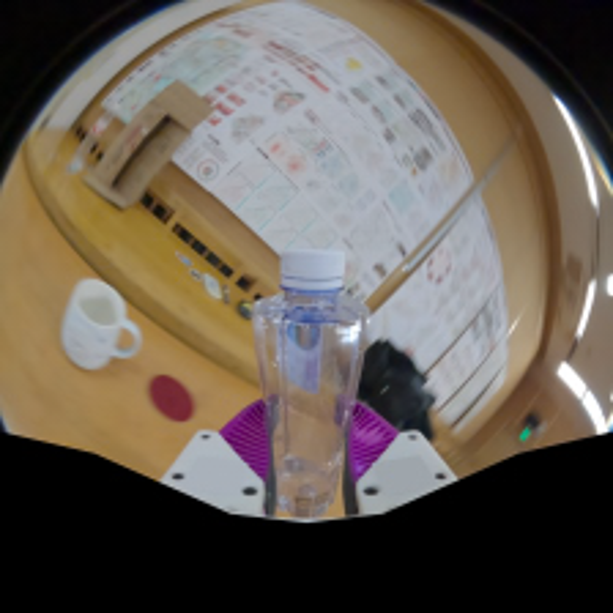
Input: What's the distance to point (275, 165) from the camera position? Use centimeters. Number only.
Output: 77.6
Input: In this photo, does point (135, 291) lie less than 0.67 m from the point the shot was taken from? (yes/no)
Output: yes
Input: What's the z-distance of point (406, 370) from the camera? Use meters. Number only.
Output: 0.943
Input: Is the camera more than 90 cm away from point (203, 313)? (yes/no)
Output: no
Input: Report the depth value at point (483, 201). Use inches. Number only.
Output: 43.3
